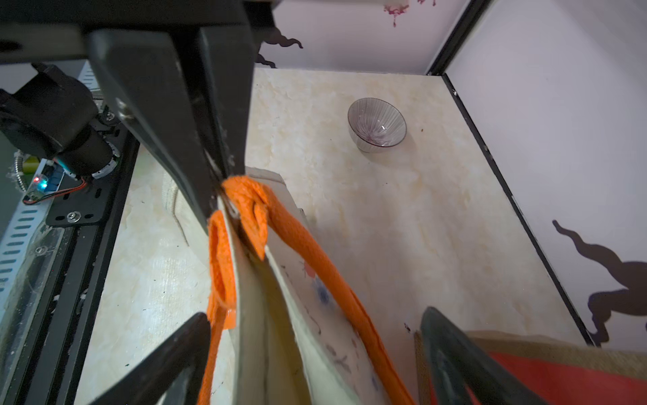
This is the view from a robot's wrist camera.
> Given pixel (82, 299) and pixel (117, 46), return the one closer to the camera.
Pixel (117, 46).
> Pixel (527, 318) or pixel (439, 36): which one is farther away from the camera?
Pixel (439, 36).
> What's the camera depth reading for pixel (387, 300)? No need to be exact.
14 inches.
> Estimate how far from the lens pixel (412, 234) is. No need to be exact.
16 inches.
